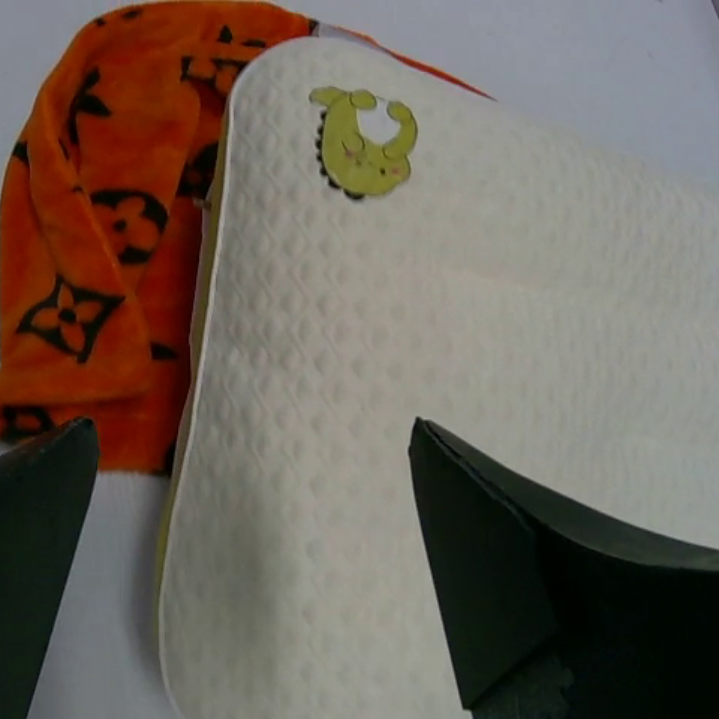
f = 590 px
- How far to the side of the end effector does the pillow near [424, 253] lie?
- right: 74 millimeters
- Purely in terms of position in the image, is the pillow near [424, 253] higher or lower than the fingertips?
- higher
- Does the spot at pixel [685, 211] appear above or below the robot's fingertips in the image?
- above
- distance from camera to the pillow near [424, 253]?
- 272 millimeters
